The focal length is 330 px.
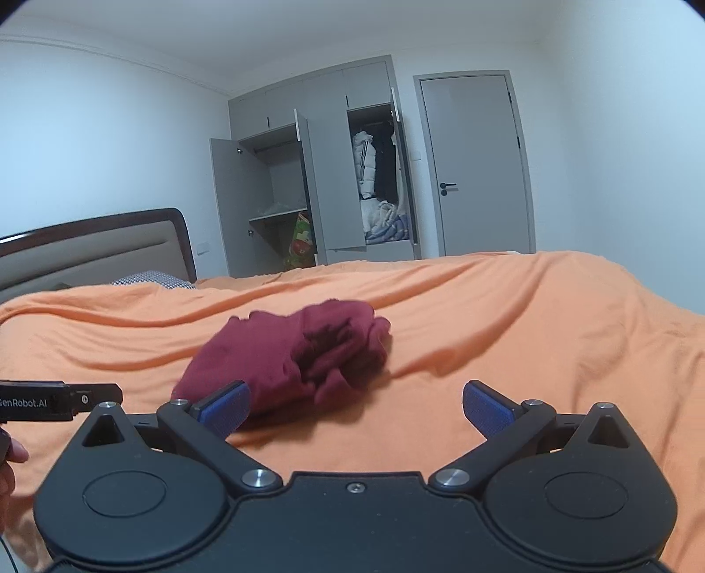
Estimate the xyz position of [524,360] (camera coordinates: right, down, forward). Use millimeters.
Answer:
(198, 70, 357)

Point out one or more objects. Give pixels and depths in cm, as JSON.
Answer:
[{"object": "orange bedspread", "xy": [507, 335], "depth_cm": 43.9}]

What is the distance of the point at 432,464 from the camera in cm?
22.6

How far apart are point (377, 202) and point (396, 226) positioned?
0.298m

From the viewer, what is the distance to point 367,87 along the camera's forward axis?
2587 mm

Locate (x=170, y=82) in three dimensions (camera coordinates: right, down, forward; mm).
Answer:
(-1666, -1936, 2052)

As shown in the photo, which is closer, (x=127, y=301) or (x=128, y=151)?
(x=127, y=301)

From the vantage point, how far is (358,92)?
102.99 inches

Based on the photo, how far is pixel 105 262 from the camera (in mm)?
1465

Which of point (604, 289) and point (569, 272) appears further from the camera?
point (569, 272)

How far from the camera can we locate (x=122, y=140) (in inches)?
66.73

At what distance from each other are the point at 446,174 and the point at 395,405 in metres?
2.815

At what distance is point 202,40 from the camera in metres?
1.898

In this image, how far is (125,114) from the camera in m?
1.674

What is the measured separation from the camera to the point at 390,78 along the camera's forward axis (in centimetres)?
251.5

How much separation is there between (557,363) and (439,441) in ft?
0.595

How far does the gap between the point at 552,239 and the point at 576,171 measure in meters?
0.711
